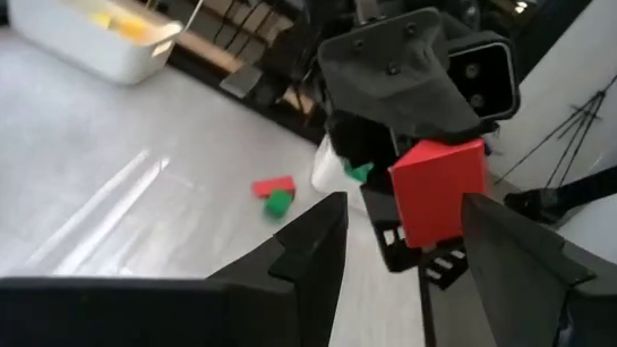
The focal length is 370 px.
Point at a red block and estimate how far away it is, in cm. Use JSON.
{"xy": [437, 172], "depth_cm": 11.1}
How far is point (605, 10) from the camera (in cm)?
257.1
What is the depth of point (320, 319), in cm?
7.7
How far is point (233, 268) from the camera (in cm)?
6.4
